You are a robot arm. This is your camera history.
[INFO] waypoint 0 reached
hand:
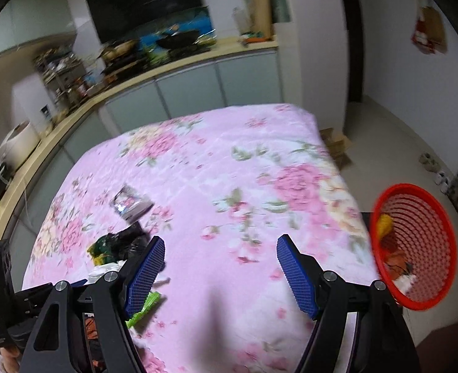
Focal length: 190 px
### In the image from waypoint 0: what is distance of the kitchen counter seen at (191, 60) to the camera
0.892m

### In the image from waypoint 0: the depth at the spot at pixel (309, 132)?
0.333m

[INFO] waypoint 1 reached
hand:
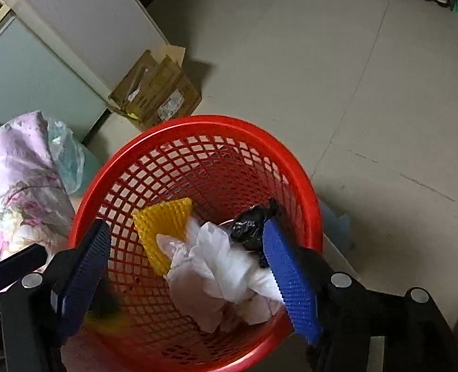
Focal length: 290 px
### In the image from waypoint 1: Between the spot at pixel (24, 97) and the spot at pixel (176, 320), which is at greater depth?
the spot at pixel (24, 97)

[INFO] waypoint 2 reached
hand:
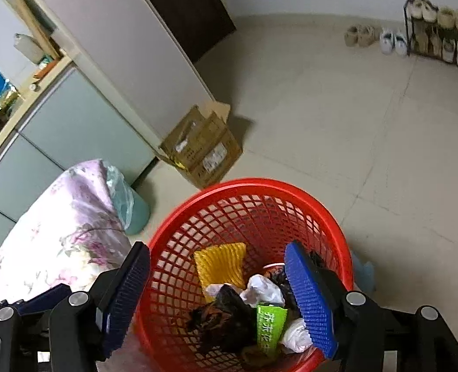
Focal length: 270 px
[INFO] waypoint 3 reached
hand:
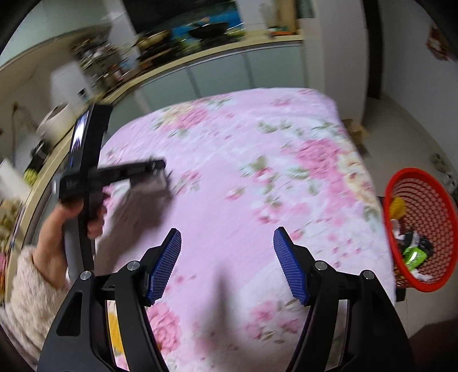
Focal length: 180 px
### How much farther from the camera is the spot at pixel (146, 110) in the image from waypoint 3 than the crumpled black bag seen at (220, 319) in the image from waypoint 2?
0.874m

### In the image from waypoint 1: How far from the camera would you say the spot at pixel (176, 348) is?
0.215m

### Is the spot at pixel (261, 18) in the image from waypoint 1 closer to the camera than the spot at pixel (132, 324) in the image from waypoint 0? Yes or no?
no

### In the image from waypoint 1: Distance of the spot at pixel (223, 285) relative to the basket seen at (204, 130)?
0.142m

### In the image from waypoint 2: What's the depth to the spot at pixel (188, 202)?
0.284m

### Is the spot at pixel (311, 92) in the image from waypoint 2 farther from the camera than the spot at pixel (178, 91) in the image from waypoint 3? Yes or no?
yes

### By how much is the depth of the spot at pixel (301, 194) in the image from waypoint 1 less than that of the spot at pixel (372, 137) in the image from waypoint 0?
1.111m

